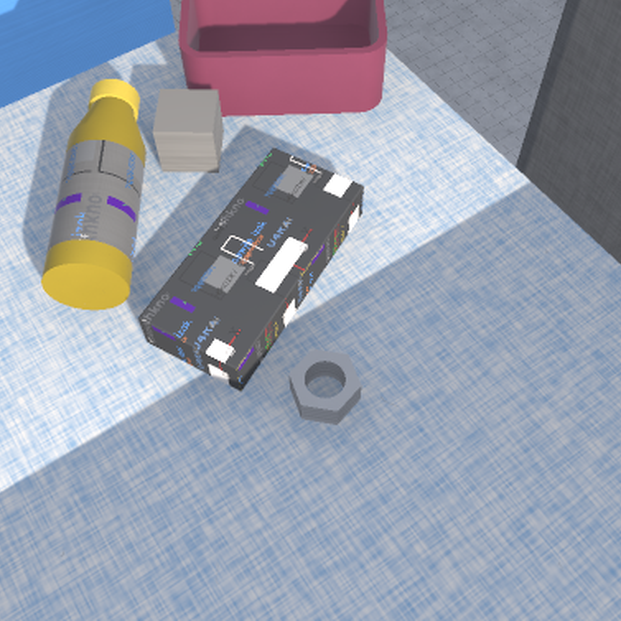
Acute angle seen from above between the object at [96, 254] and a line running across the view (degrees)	89 deg
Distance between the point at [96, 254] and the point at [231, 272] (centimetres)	7.0 centimetres
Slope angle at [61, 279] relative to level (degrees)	90 deg
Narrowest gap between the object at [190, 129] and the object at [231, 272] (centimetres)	3.2 centimetres
